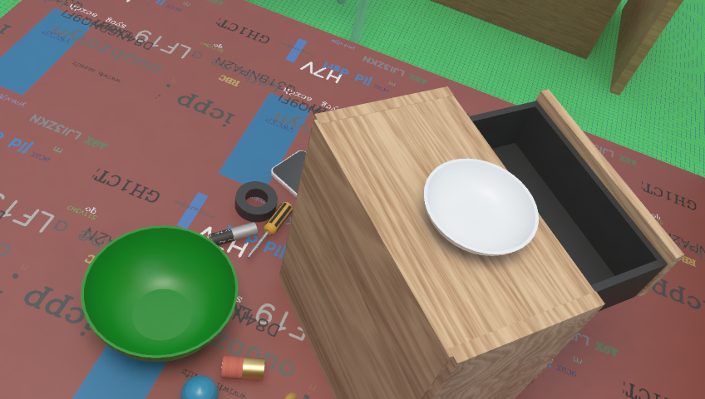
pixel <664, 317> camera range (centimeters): 103.7
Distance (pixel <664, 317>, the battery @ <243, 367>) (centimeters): 61.9
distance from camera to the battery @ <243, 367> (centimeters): 83.7
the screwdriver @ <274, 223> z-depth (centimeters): 98.2
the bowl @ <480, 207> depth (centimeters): 67.7
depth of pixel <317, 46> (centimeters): 125.4
